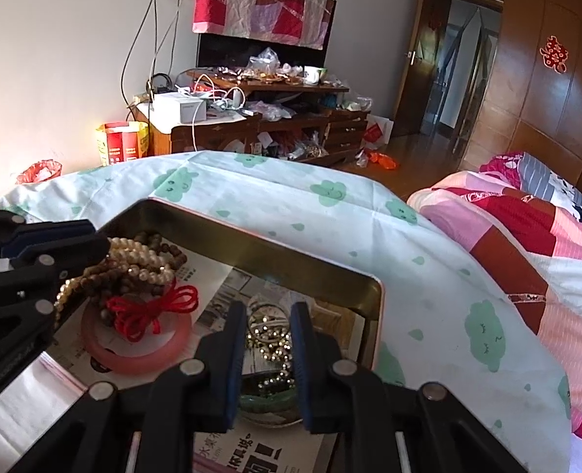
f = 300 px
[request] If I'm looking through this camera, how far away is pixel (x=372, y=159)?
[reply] 2.198 meters
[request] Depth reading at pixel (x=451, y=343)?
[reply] 0.207 meters
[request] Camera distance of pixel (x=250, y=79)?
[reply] 1.257 meters
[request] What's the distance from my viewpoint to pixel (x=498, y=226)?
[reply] 0.460 meters
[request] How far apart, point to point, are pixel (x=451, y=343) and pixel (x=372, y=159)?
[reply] 2.161 meters
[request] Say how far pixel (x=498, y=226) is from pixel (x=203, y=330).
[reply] 0.529 meters
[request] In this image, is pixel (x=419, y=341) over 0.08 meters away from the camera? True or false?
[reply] true
